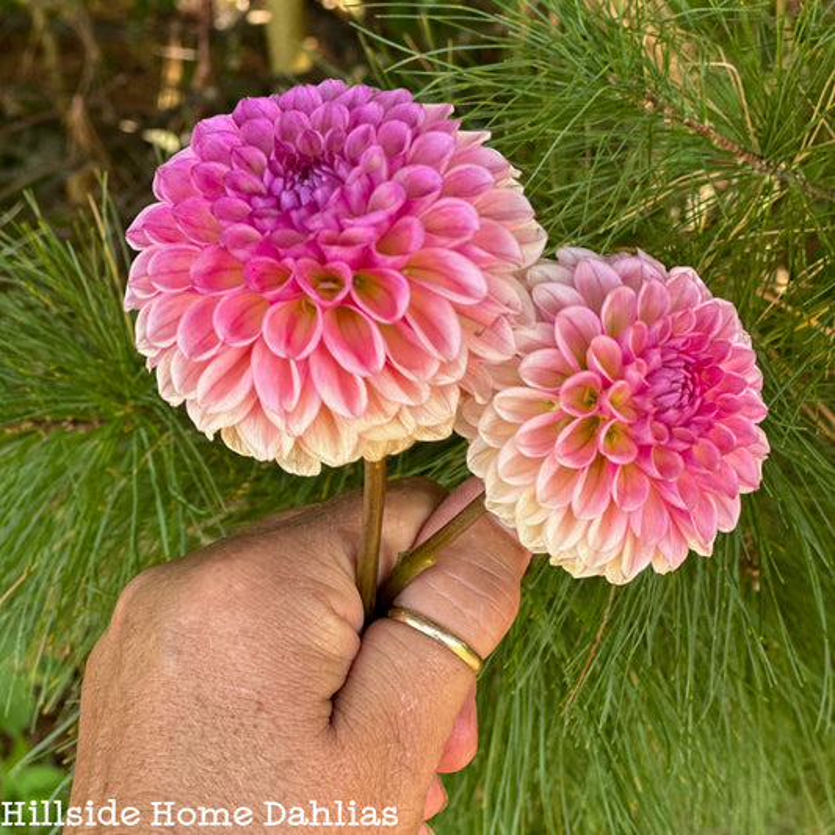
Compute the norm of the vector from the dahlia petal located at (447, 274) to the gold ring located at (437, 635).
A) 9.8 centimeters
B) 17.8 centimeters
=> A
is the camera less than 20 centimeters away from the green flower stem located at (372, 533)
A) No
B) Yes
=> A
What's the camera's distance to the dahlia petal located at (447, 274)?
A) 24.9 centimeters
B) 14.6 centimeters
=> A
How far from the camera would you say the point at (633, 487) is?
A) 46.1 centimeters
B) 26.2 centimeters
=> B
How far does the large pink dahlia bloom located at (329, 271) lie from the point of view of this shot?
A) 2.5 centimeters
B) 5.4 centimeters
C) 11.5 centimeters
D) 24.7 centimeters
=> D
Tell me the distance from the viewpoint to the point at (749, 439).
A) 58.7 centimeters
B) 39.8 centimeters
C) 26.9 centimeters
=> C
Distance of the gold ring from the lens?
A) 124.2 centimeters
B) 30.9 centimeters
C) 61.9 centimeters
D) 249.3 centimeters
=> B
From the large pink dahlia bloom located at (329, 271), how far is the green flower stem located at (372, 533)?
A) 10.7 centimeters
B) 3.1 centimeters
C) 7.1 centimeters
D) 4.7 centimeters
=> C
